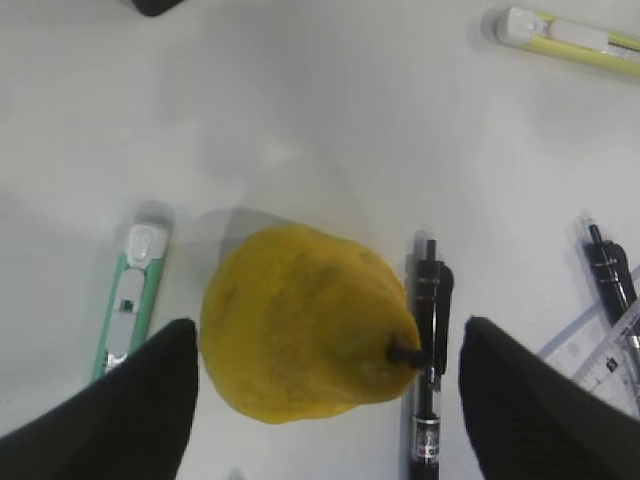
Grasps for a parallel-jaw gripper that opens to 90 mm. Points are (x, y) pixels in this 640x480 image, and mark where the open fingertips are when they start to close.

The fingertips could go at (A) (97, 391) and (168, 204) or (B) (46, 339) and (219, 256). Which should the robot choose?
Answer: A

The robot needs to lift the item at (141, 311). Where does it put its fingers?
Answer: [[96, 280], [175, 304]]

